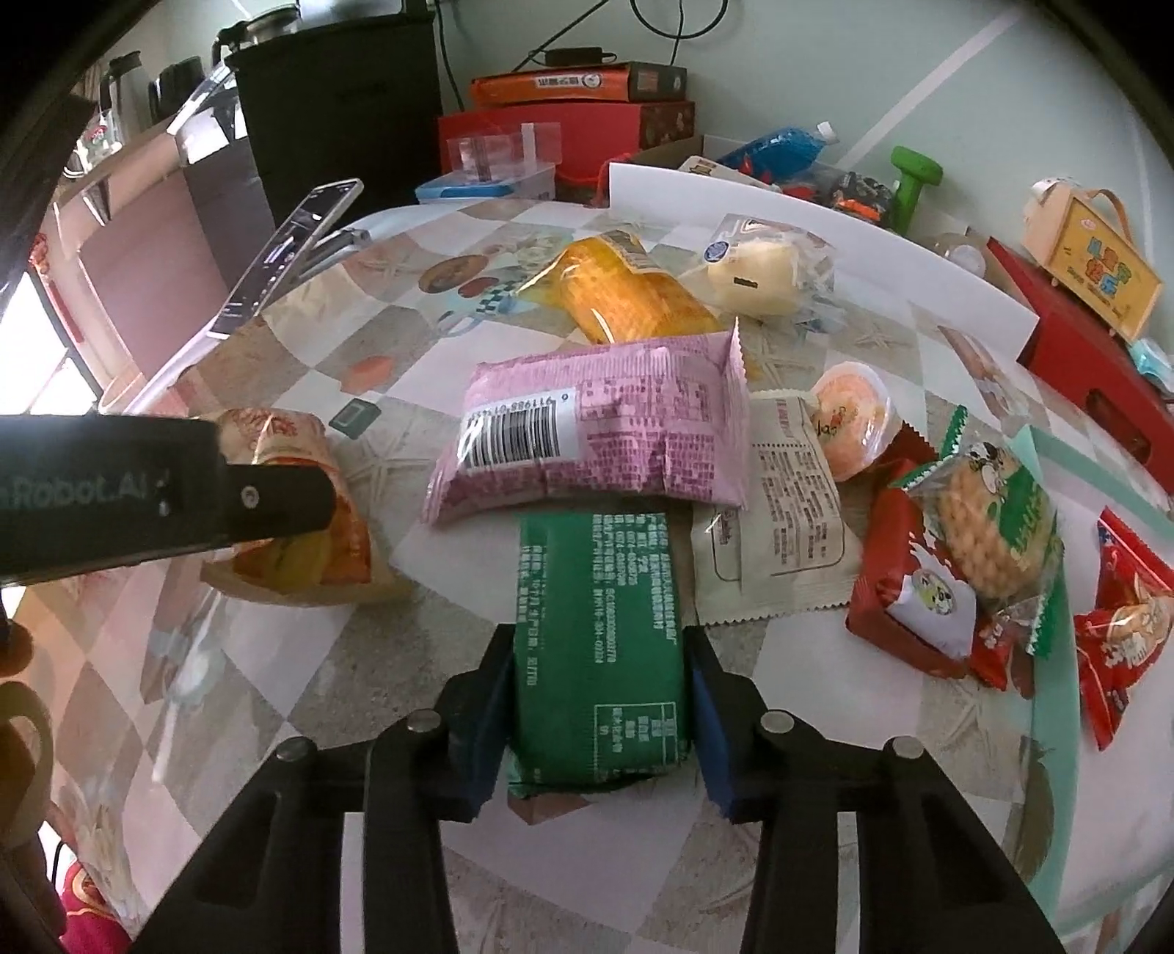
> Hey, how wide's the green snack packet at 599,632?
0.040 meters
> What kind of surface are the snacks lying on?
They are on a table with a grey and white checked pattern.
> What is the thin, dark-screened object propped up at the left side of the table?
A smartphone
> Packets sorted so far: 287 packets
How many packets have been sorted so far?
287 packets
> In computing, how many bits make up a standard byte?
Eight
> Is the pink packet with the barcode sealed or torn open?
Sealed
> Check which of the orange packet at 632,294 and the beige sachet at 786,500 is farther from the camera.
the orange packet
